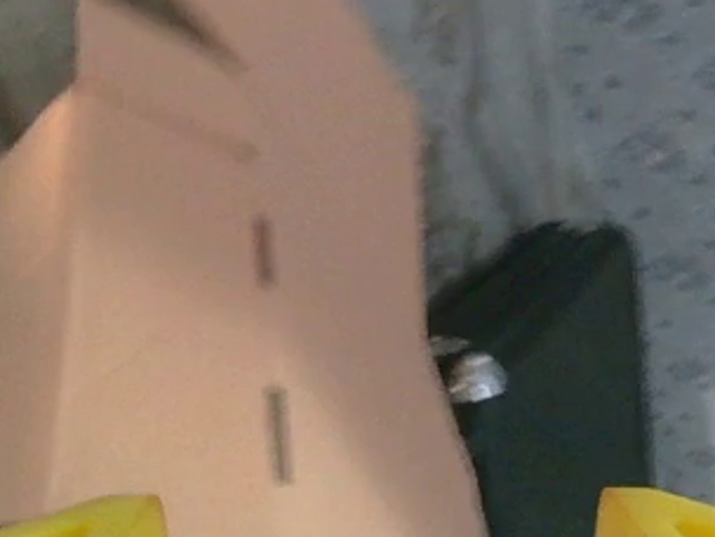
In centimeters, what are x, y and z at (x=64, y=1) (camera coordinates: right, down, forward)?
(-9.0, -8.3, 28.0)

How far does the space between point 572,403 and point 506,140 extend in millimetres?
160

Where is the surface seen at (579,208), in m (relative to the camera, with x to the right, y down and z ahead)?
(0.154, -0.042, 0.636)

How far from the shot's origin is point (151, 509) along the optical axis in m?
0.090

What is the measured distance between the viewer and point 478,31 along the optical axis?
502 mm

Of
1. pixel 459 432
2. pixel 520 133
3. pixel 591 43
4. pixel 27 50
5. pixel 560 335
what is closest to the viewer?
pixel 27 50

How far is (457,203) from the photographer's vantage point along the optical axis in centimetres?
49.3

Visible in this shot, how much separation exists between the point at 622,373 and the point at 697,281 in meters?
0.234

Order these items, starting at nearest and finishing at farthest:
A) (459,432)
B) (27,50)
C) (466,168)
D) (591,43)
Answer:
(27,50), (459,432), (466,168), (591,43)

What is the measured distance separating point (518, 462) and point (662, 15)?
32.5 centimetres

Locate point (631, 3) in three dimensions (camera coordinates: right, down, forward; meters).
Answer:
(0.179, -0.173, 0.589)

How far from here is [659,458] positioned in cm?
88.8

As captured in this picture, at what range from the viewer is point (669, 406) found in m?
0.834

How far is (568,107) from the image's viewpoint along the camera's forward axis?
1.997 ft

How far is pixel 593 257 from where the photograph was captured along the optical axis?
0.498 m

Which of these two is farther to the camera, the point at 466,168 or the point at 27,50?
the point at 466,168

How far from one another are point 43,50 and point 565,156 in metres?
0.409

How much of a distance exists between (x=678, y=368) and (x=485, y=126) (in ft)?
1.267

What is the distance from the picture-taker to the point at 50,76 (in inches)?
10.95

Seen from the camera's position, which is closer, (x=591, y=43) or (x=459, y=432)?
(x=459, y=432)

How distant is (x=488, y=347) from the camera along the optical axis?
1.332 ft

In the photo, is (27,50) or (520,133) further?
(520,133)

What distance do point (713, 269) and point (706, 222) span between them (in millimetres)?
47
